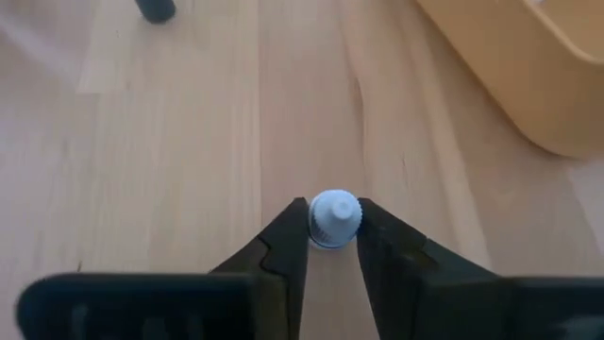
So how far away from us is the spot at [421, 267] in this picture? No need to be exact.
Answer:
About 6 cm from the camera.
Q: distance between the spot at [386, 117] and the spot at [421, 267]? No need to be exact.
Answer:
Roughly 9 cm in a straight line.
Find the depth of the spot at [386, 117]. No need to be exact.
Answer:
Roughly 14 cm from the viewpoint.
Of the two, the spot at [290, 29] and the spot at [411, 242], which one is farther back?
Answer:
Probably the spot at [290, 29].
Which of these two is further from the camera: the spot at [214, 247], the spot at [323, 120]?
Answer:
Probably the spot at [323, 120].
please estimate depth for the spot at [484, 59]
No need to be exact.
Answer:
Depth: 13 cm.
